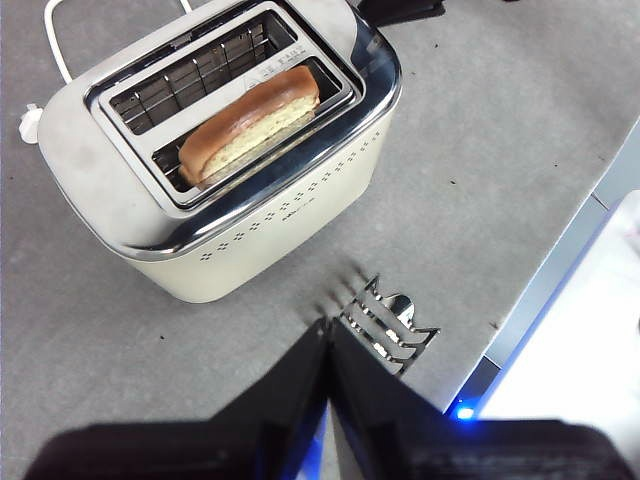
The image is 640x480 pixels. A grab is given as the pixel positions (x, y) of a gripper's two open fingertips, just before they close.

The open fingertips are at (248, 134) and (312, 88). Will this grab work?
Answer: No

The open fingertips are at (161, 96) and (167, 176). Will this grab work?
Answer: No

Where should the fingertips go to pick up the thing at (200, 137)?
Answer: [[218, 98], [284, 164]]

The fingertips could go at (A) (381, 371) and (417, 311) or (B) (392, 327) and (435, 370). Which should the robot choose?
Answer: B

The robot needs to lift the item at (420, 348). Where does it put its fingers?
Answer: [[399, 338], [426, 359]]

